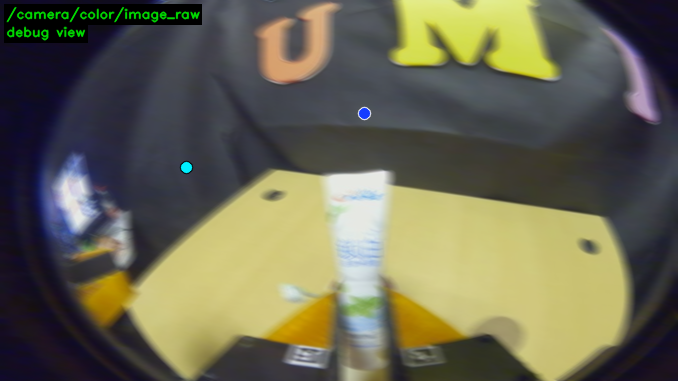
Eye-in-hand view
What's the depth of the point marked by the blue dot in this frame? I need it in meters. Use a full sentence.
The depth of the point marked by the blue dot is 0.476 m.

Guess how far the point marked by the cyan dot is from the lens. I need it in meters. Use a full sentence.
Seen from the camera, the point marked by the cyan dot lies at a depth of 0.692 m.

